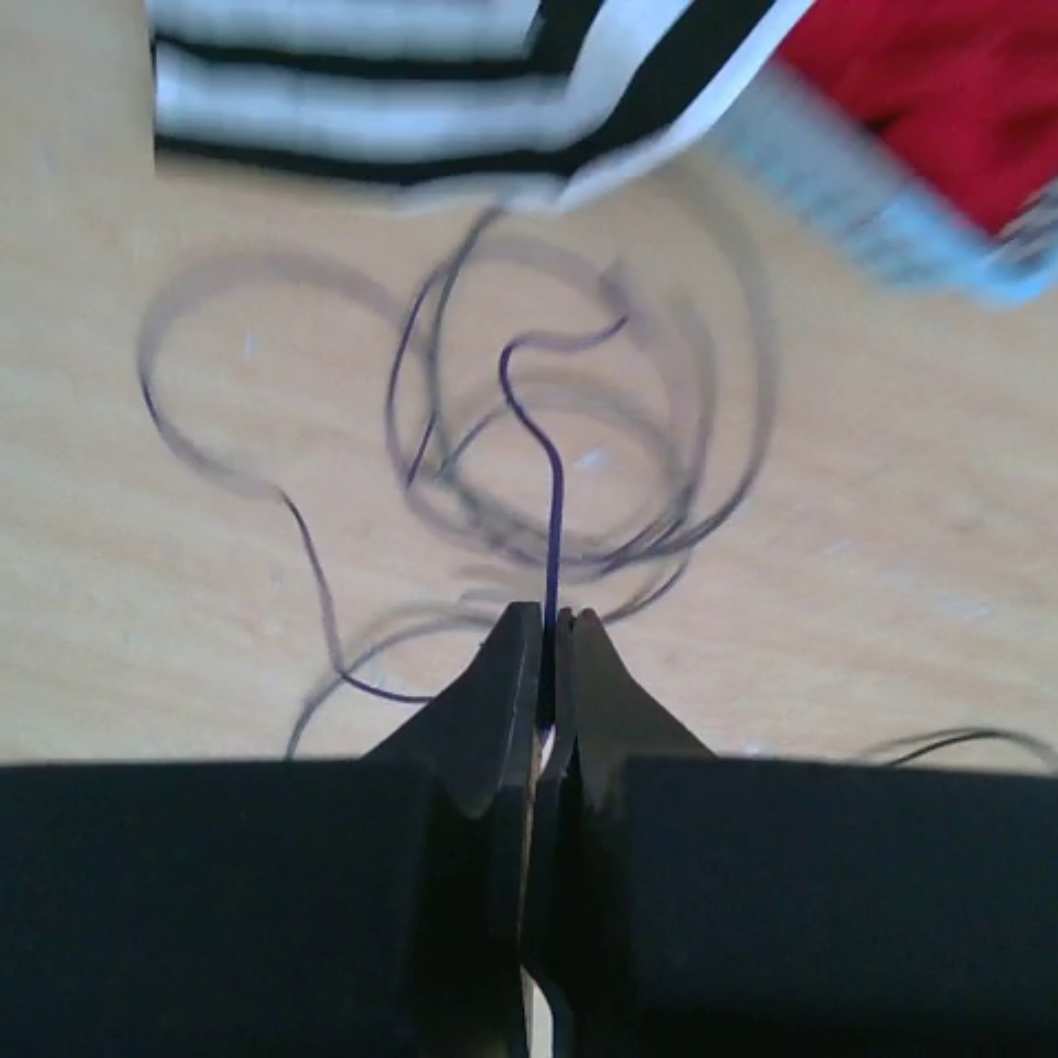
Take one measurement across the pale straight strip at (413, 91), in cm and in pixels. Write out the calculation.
Real size ≈ 16.4 cm
Opposite edges: (155, 116), (635, 70)
Size in the image = √((635 − 155)² + (116 − 70)²) = 482 px
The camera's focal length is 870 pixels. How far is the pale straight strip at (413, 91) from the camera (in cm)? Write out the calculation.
Distance from the camera = focal length × real size ÷ size in the image = 870 × 16.4 ÷ 482 = 29.6 cm
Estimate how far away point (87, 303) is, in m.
0.31
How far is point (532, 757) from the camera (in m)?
0.08
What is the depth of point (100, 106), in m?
0.30
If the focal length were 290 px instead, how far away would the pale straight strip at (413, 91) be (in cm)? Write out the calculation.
Distance from the camera = focal length × real size ÷ size in the image = 290 × 16.4 ÷ 482 = 9.9 cm
